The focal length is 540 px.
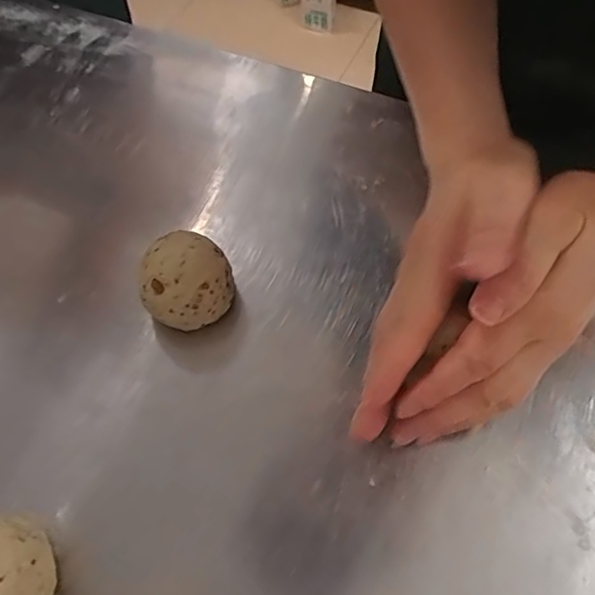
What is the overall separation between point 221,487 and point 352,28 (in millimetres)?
1578

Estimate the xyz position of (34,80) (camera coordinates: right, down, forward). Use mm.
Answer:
(-205, -170, 419)

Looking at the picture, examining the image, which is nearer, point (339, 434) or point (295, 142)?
point (295, 142)

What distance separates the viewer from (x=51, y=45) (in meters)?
0.439

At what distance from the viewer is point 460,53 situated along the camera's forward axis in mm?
293

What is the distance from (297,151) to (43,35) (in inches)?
9.31

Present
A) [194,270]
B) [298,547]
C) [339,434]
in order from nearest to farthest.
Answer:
[194,270] < [298,547] < [339,434]

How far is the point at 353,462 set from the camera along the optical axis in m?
0.625

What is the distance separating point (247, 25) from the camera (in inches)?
67.27

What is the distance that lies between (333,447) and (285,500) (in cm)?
8.2

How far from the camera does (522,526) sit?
0.567 m

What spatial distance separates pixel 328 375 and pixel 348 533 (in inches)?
6.88

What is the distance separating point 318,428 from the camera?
2.080 feet

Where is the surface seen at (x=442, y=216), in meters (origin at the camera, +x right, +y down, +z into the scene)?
(0.065, -0.036, 0.239)

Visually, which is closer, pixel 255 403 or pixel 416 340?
pixel 416 340

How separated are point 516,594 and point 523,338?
1.363ft

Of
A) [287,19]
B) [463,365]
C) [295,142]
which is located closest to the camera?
[463,365]

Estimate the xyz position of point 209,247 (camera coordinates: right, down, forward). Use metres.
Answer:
(-0.048, -0.027, 0.291)

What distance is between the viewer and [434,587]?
0.548 m

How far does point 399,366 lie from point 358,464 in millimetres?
420

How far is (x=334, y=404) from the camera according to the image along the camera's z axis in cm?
64.7

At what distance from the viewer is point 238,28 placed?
5.598 feet

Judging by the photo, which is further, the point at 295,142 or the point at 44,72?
the point at 295,142
